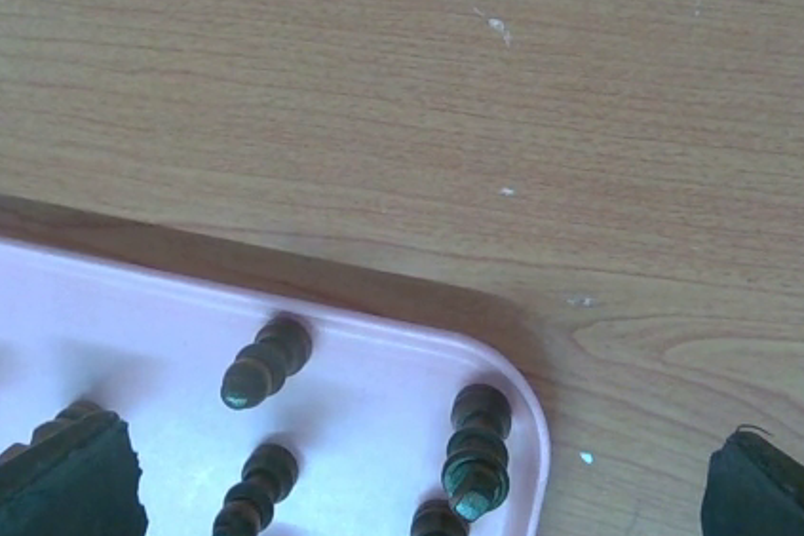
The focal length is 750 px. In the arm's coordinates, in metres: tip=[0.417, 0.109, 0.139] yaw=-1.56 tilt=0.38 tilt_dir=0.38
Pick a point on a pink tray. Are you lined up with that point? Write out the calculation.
Pink tray: at (44, 327)
Spot straight below the gripper: (490, 276)
Offset right in the picture ≈ -0.143 m
Offset up in the picture ≈ -0.021 m
Picture right, in the arm's axes = (cos(yaw), sin(yaw)) = (cos(-1.56), sin(-1.56)) = (0.011, -1.000)
Picture up, in the arm's axes = (-sin(yaw), cos(yaw)) = (1.000, 0.011)
Move = offset right × picture right + offset up × picture up = -0.143 × (0.011, -1.000) + (-0.021) × (1.000, 0.011) = (-0.023, 0.143) m
Goal = tip + move = (0.417, 0.109) + (-0.023, 0.143) = (0.394, 0.252) m
Length of the move = √((-0.023)² + 0.143²) = 0.145 m
Lined up (within 0.02 m)? 0.145 ≥ 0.02, so no
